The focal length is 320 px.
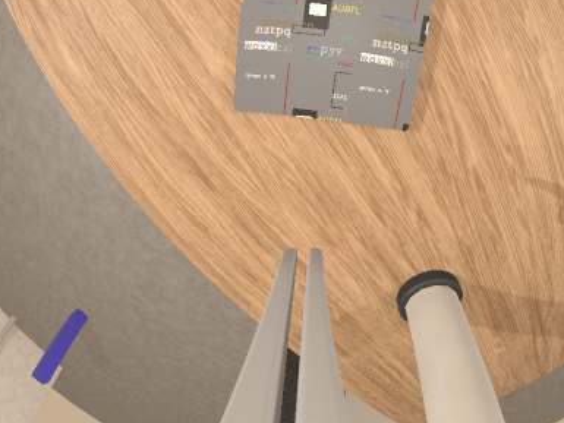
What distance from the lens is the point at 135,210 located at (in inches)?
45.10

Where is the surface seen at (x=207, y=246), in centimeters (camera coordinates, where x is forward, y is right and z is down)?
(39.0, -9.4, 4.4)

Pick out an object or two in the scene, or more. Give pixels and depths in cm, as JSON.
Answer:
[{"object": "book", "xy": [334, 27], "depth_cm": 23.0}]

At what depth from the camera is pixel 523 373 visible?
48.7 centimetres

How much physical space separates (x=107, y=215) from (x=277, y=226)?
1.10 metres

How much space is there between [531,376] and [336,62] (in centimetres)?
77.6

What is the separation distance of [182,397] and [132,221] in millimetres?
1527

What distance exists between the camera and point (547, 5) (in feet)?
0.61

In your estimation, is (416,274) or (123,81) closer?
(123,81)

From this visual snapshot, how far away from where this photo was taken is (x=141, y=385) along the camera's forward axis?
199.8cm

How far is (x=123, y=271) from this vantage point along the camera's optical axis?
1338mm

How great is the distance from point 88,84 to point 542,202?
565 mm

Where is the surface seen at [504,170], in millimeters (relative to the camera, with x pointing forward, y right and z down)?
(284, 243, -44)

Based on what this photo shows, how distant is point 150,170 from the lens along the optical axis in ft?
1.14

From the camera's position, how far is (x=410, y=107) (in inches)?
9.99

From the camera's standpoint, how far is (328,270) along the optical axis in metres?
0.38

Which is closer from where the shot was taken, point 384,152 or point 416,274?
point 384,152
